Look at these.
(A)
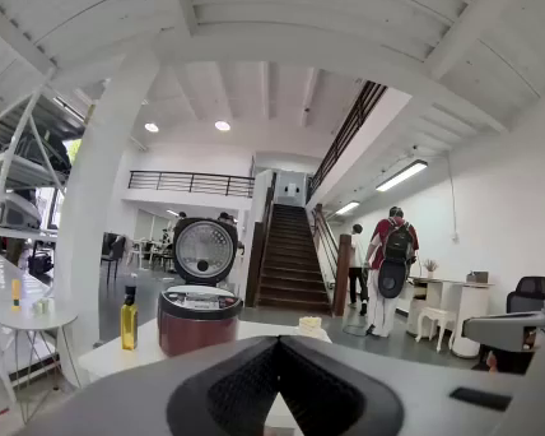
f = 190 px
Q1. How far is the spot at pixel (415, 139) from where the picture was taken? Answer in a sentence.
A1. From the lens, the spot at pixel (415, 139) is about 7.2 ft away.

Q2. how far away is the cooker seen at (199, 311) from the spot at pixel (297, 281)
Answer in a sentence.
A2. The vector from the spot at pixel (297, 281) to the cooker seen at (199, 311) has a length of 10.1 ft.

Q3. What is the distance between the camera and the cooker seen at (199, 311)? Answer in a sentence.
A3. The cooker seen at (199, 311) is at a depth of 1.4 ft.

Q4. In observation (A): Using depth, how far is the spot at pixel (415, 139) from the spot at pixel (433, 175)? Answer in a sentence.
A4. The actual distance between the spot at pixel (415, 139) and the spot at pixel (433, 175) is close to 2.5 ft.

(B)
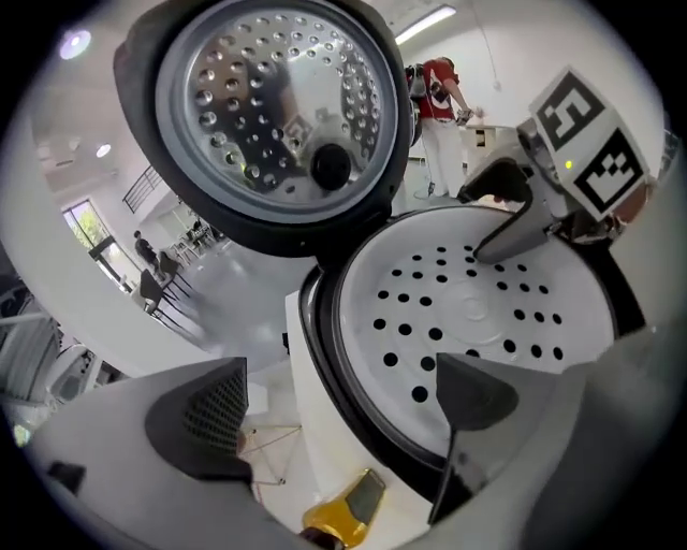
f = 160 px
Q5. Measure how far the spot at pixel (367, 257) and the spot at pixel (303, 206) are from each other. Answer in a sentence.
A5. The spot at pixel (303, 206) lies at a distance from the spot at pixel (367, 257) of about 0.3 ft.

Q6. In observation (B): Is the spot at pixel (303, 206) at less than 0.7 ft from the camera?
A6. yes

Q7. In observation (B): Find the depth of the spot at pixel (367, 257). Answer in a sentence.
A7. The distance between the camera and the spot at pixel (367, 257) comes out to 0.5 ft.

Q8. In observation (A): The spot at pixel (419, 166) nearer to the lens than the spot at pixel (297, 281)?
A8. yes

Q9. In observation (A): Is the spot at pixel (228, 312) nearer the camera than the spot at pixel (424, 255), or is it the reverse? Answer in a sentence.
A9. Comparing the spot at pixel (228, 312) with the spot at pixel (424, 255), the nearer to the camera is the spot at pixel (228, 312).

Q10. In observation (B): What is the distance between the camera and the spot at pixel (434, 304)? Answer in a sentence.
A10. From where the picture was taken, the spot at pixel (434, 304) is about 0.5 ft away.

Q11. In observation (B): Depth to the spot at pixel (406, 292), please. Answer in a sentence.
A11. From the lens, the spot at pixel (406, 292) is about 0.5 ft away.

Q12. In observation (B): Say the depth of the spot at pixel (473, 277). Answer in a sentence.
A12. The picture puts the spot at pixel (473, 277) at a depth of 0.5 ft.

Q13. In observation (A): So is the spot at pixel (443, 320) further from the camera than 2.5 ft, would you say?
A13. yes

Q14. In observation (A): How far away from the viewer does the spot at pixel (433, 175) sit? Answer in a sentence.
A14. The distance between the camera and the spot at pixel (433, 175) comes out to 8.1 ft.

